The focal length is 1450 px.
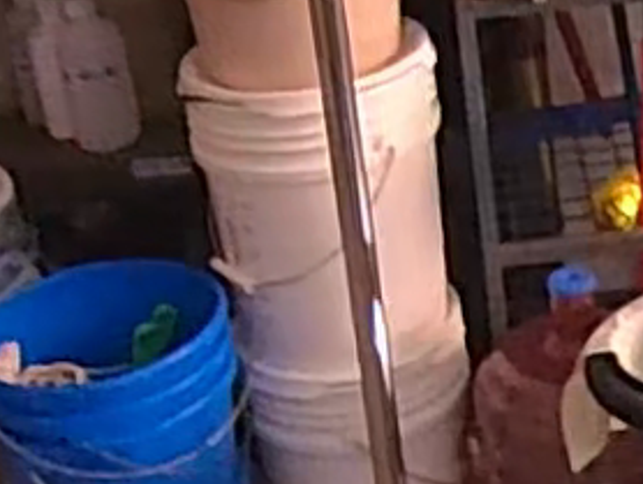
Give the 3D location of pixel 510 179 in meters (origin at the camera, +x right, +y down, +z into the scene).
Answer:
(0.290, -0.095, 2.221)

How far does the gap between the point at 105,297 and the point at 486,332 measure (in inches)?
19.05

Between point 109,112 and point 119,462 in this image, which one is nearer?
point 119,462

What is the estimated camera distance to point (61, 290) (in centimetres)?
177.1

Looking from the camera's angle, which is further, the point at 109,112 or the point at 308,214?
the point at 109,112

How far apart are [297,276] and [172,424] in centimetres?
22.4

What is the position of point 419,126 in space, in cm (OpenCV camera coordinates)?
(11.6, -13.7, 171.8)

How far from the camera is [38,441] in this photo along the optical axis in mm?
1674

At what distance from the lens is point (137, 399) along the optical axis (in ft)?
5.645

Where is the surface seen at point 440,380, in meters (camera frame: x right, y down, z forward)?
(0.151, 0.175, 1.846)

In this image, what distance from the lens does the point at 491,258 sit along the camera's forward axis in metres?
1.875

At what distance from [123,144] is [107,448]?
58.3cm

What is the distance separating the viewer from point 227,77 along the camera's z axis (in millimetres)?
1707

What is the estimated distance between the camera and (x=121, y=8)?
217.2 cm

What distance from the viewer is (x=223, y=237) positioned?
5.814 ft

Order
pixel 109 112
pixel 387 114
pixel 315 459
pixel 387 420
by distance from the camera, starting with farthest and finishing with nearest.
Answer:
pixel 109 112, pixel 315 459, pixel 387 114, pixel 387 420

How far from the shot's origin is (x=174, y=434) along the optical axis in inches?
68.29

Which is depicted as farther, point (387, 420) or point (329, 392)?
point (329, 392)

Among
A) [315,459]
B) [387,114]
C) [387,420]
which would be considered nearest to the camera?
[387,420]

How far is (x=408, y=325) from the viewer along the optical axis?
5.814 feet

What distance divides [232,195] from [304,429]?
0.329 metres

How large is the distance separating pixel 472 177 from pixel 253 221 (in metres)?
0.290

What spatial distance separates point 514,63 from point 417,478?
0.699 m
